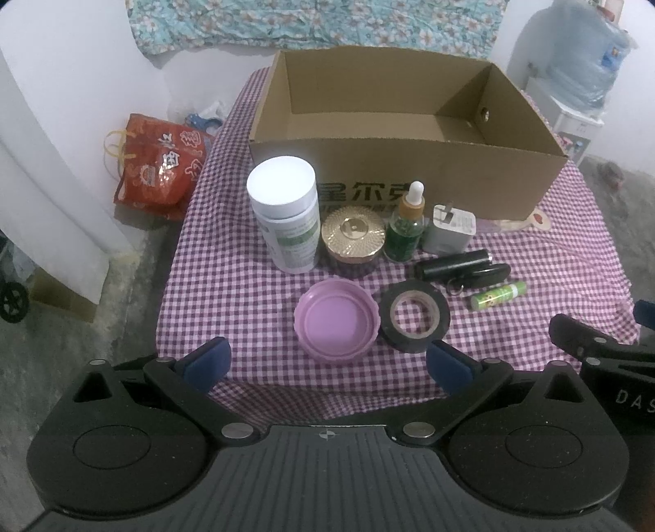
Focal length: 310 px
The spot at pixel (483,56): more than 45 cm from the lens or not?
Yes
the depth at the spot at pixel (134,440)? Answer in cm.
5 cm
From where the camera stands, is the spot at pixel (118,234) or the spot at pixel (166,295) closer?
The spot at pixel (166,295)
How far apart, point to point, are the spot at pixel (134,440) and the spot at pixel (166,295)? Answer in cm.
27 cm
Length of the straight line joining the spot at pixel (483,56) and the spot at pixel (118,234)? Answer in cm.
135 cm
